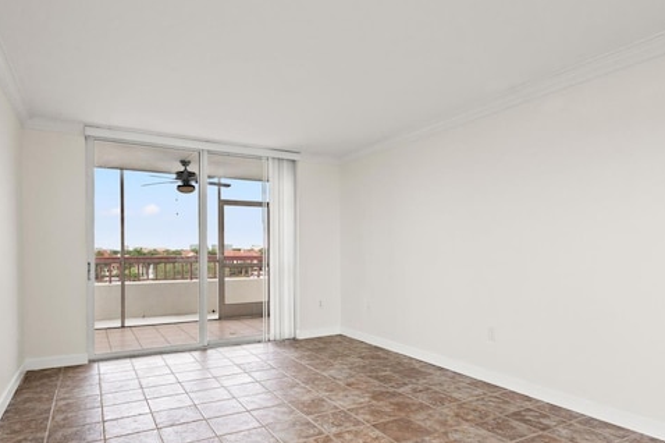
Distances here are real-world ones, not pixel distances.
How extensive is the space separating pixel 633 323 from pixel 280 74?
2990 millimetres

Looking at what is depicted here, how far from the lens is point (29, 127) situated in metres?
4.15

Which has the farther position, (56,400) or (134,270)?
(134,270)

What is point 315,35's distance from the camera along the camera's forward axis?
8.84 ft

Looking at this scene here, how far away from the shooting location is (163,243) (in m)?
5.81

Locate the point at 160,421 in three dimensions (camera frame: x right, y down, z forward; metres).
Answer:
(-1.19, 1.39, 2.82)

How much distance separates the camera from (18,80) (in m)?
3.25

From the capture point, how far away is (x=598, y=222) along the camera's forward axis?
3.05m

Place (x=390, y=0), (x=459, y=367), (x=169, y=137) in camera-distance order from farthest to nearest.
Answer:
(x=169, y=137) > (x=459, y=367) > (x=390, y=0)

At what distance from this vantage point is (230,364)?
4275 millimetres

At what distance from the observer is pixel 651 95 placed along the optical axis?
2.84 metres

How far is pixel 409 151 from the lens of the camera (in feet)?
15.9

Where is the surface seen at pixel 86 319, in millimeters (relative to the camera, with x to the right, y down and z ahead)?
(-2579, 1033, 4308)

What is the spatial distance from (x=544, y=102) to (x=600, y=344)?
1.87 meters

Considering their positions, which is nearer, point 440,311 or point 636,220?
point 636,220

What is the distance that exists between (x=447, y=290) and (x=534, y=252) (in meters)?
1.02

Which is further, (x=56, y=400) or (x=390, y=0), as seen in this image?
(x=56, y=400)

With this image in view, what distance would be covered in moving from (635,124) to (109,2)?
10.7ft

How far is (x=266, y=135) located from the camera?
4877mm

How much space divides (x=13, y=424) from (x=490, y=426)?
321cm

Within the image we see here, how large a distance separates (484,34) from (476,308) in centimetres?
231

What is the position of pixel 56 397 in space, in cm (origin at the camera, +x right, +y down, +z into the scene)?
(-222, 141, 324)

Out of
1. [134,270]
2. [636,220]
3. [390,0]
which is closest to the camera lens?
[390,0]
